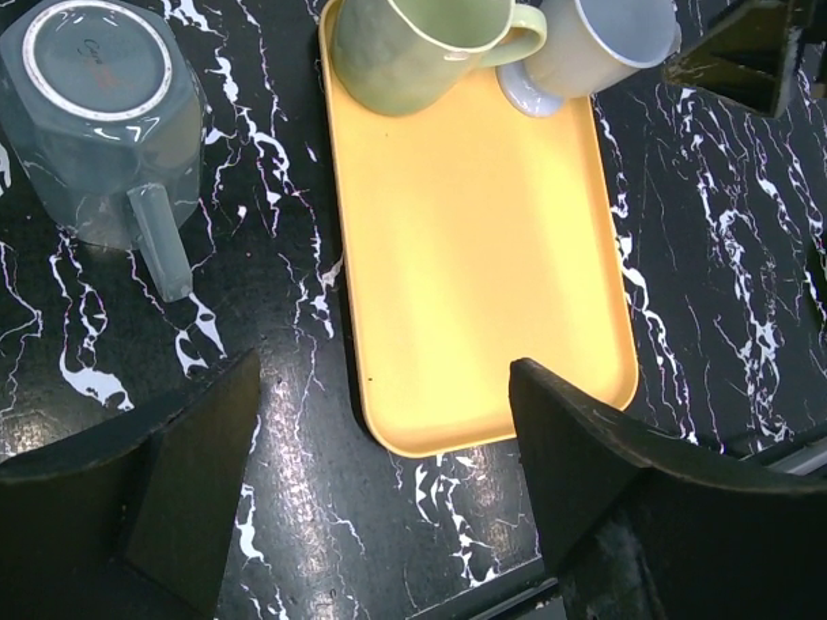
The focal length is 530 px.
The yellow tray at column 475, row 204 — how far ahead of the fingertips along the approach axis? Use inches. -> Approximately 8.4 in.
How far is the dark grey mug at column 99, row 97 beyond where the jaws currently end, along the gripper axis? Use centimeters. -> Approximately 9.2 cm.
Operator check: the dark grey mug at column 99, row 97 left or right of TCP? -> Left.
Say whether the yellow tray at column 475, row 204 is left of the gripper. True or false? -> False.
